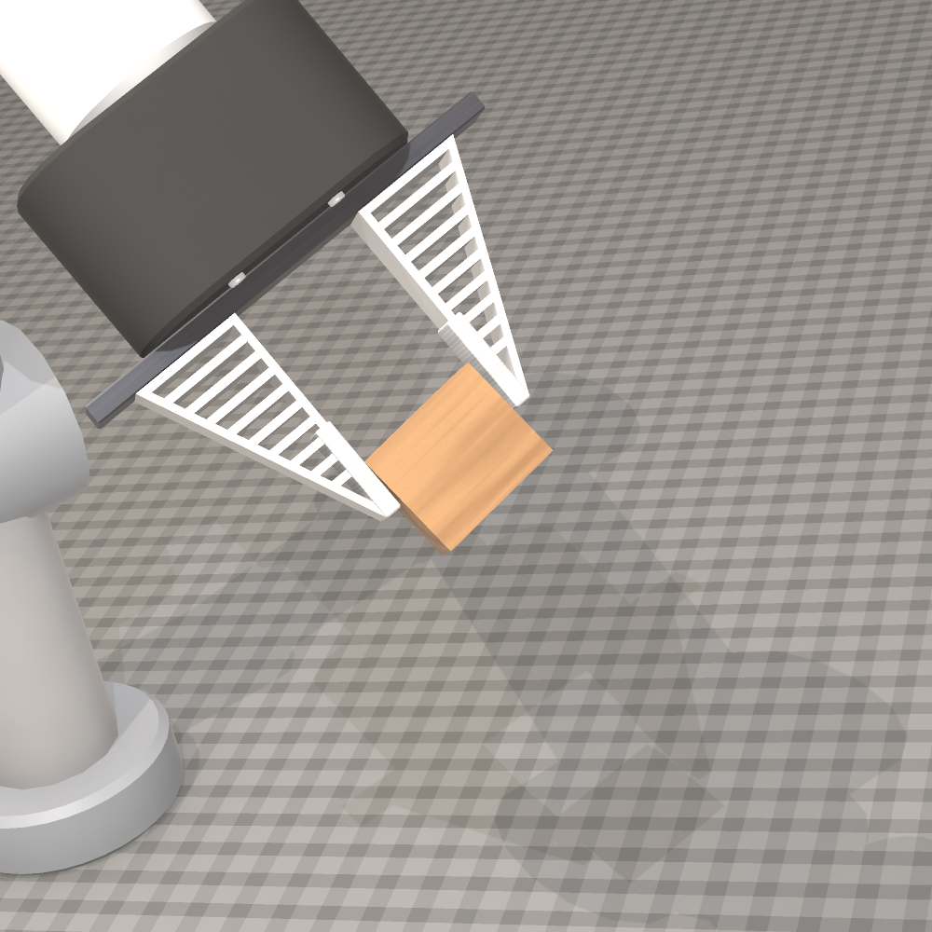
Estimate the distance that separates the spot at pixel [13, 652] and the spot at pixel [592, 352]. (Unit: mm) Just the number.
514
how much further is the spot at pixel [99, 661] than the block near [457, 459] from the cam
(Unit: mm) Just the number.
620
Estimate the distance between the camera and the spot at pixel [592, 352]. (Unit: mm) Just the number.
1437
